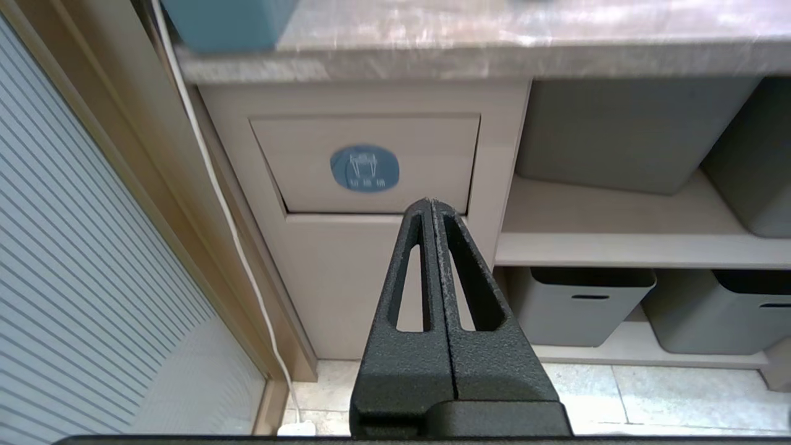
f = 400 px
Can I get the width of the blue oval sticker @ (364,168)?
about 102 millimetres
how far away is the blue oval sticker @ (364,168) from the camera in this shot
about 597 millimetres
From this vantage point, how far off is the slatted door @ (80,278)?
about 436 millimetres
